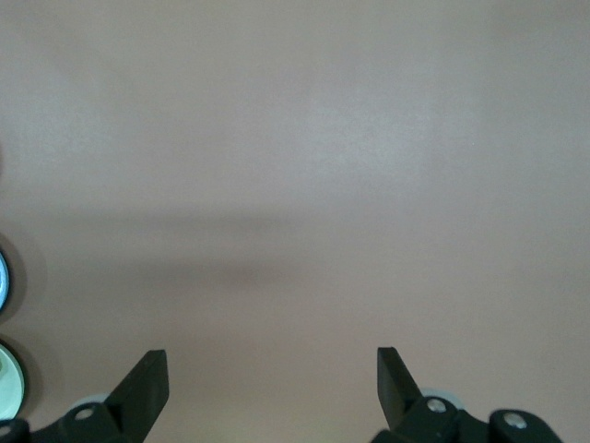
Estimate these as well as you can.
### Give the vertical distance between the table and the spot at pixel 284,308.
0 mm

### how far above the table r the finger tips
448 mm

